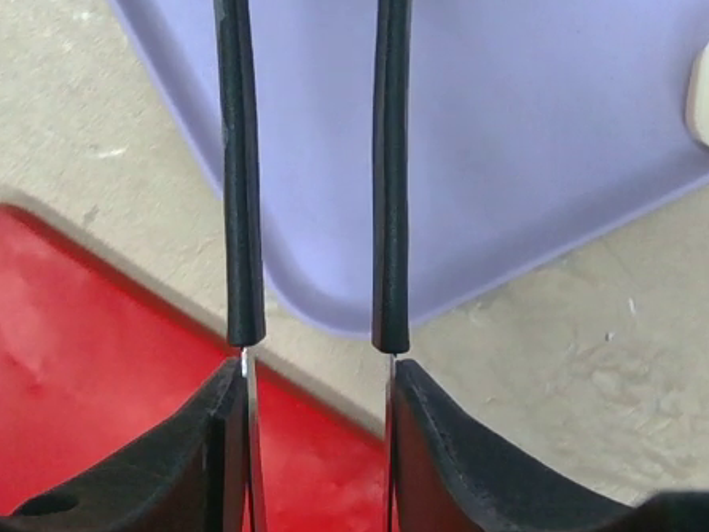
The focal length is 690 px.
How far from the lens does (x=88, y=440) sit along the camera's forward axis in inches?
9.30

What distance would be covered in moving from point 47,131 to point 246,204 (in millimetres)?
119

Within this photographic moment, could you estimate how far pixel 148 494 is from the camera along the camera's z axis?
0.247 feet

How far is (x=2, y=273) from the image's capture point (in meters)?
0.22

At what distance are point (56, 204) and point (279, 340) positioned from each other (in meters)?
0.08

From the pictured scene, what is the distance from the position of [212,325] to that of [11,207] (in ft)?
0.24

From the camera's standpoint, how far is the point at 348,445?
24.5cm

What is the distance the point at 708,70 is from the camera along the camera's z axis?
0.683 ft

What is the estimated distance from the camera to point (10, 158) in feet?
0.70

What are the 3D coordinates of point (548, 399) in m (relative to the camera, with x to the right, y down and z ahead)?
(0.070, 0.048, 0.250)

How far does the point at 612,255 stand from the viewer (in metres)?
0.24

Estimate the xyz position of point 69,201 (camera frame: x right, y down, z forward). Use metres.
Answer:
(-0.091, -0.020, 0.218)

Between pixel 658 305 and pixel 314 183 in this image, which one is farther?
pixel 658 305

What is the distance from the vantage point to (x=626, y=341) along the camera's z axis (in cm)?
24.7

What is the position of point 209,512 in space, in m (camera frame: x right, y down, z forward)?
(-0.019, 0.032, 0.087)

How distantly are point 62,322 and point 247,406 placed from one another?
12.8 centimetres

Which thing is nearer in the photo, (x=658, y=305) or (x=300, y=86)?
(x=300, y=86)

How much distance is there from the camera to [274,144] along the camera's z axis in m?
0.22

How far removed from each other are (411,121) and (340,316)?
6.6 centimetres

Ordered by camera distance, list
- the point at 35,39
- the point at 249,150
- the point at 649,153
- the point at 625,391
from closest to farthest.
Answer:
the point at 249,150 → the point at 35,39 → the point at 649,153 → the point at 625,391

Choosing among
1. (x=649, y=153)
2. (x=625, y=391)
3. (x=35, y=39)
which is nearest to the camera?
(x=35, y=39)

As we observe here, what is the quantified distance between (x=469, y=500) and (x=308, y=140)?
0.526 feet

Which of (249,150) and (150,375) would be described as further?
(150,375)
